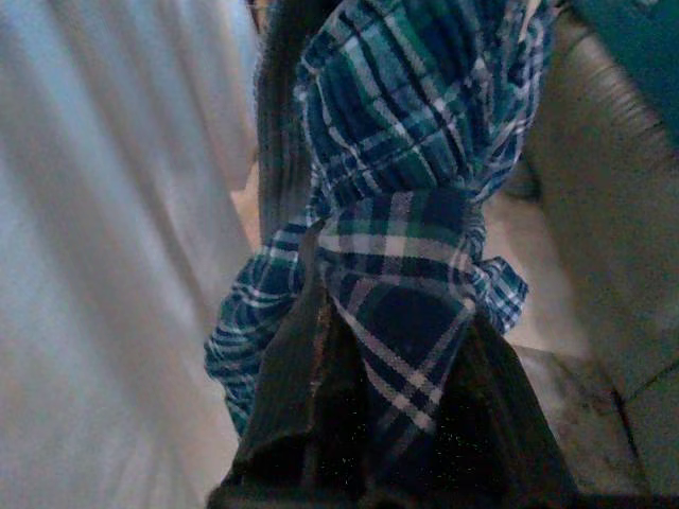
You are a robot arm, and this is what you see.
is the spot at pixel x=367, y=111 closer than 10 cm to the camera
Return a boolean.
true
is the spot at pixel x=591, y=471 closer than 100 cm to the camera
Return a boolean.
true
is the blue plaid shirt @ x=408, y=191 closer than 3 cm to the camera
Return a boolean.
false
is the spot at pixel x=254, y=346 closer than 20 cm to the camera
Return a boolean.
true
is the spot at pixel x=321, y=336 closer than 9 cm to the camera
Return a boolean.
true
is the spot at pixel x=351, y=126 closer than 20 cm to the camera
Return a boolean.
true
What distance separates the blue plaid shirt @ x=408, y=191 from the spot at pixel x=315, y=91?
about 2.3 cm
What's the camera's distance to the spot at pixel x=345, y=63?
about 6.7 cm
